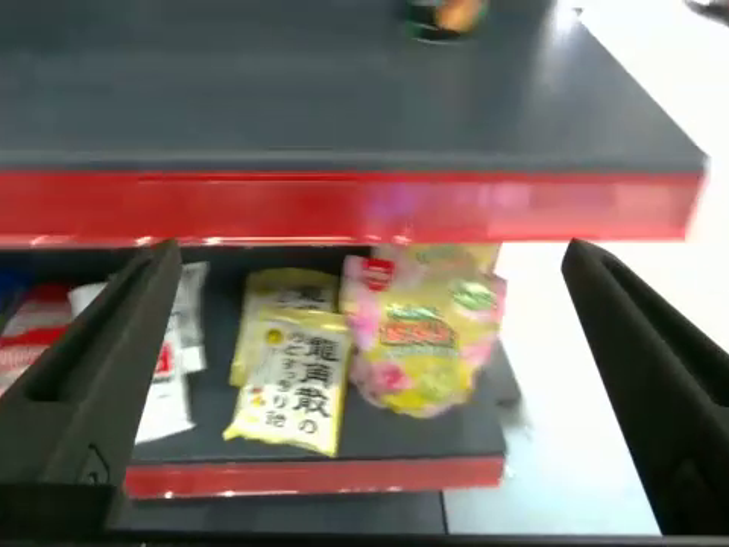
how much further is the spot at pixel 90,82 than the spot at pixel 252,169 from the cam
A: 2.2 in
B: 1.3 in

A

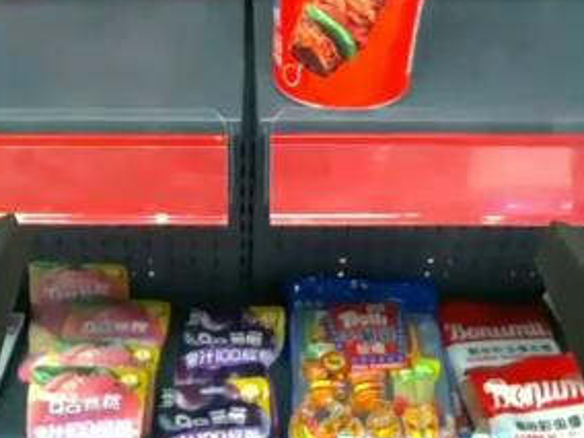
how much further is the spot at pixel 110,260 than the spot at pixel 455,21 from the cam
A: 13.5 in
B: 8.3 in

A

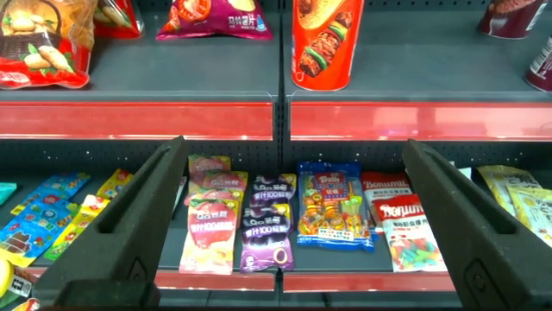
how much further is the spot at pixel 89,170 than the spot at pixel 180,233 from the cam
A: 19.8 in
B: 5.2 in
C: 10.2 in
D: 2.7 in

B

